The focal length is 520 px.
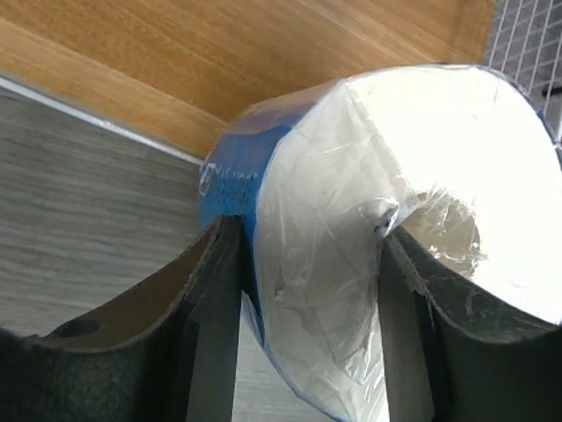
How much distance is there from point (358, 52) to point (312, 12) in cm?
3.3

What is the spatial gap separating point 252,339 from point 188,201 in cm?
7.4

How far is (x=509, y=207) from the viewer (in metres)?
0.15

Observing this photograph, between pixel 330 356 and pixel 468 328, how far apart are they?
0.229 ft

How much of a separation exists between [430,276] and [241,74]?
6.95 inches

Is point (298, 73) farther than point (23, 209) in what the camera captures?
Yes

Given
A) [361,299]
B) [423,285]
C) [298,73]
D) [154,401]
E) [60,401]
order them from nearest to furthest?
[60,401] < [154,401] < [423,285] < [361,299] < [298,73]

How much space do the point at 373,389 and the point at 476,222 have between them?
2.18 inches

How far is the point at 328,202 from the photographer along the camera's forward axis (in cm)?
13.4

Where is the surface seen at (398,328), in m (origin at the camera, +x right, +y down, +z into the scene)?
(0.026, 0.026, 0.117)

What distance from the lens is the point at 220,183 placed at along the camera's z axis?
0.586 feet

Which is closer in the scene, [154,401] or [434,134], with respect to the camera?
[154,401]

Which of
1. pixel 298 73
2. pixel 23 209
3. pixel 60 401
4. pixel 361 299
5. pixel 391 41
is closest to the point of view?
pixel 60 401

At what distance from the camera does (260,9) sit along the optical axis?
0.26 m

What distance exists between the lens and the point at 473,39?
312 millimetres

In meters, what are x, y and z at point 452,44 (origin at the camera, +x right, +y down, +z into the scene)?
(0.105, -0.102, 0.305)

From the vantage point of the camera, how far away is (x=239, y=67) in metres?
0.25

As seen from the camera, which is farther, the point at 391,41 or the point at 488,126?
the point at 391,41

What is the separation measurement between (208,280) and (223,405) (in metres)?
0.04

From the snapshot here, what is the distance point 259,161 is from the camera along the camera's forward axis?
0.462 ft

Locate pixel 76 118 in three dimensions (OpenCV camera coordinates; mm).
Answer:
(-89, -40, 231)

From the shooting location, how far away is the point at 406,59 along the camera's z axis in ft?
0.95

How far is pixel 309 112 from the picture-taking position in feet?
0.43
